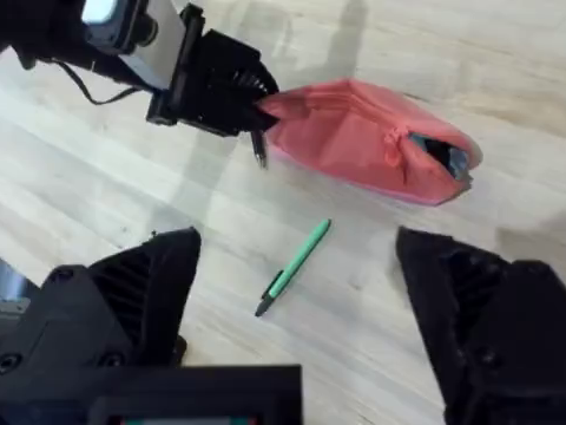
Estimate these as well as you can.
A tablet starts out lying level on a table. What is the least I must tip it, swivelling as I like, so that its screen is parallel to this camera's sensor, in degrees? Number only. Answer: 28
